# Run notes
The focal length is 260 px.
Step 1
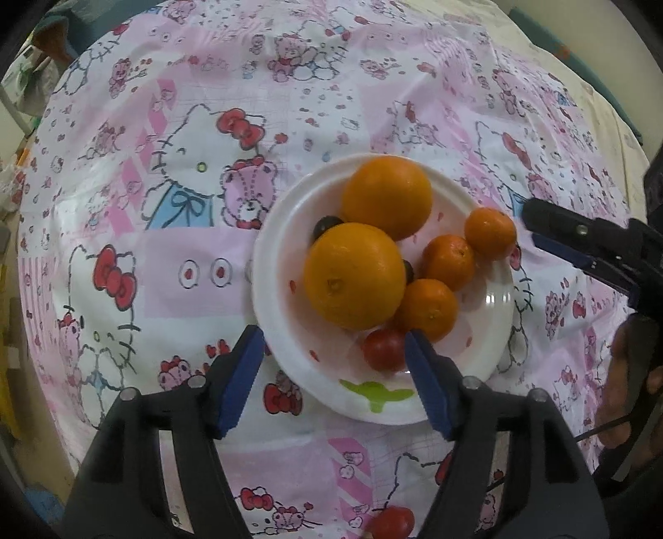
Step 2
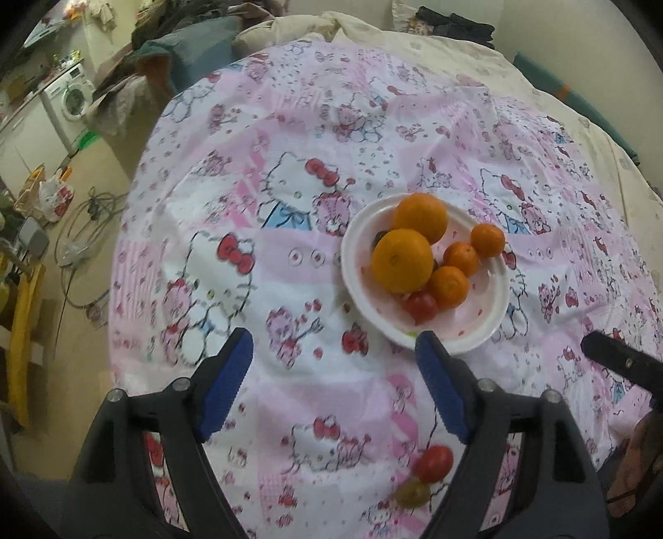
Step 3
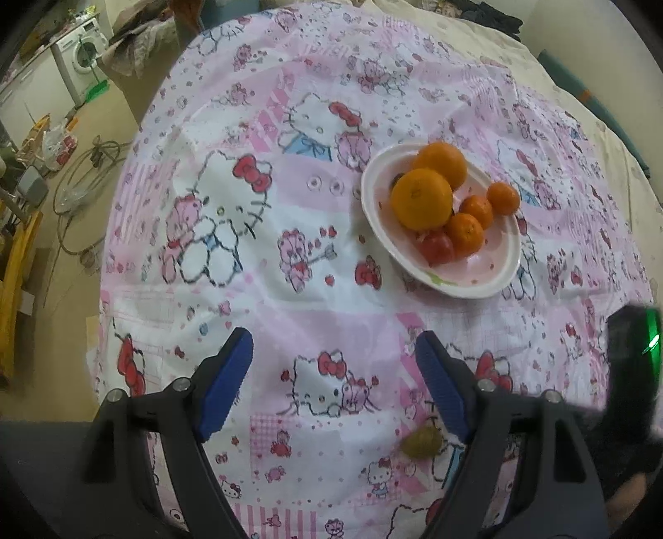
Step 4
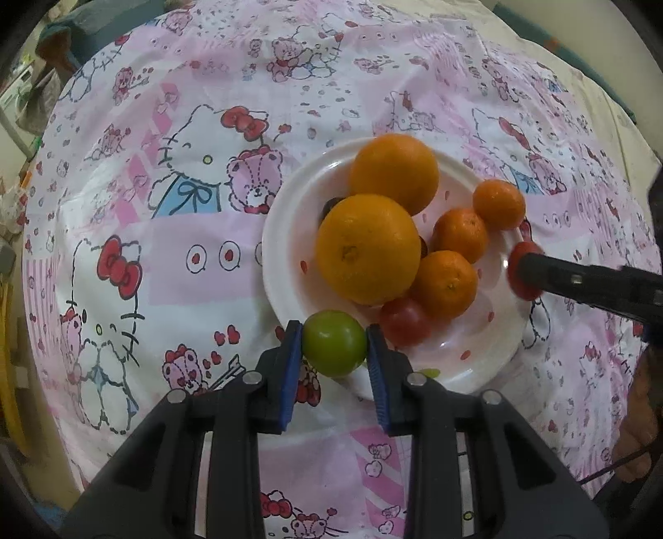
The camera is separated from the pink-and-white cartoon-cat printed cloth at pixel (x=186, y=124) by 7.1in.
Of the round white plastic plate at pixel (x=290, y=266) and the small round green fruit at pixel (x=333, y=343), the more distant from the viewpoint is the round white plastic plate.
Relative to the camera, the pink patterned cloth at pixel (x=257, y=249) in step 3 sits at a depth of 8.0in.
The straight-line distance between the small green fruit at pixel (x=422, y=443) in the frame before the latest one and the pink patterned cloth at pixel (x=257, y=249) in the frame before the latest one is 8.1in.
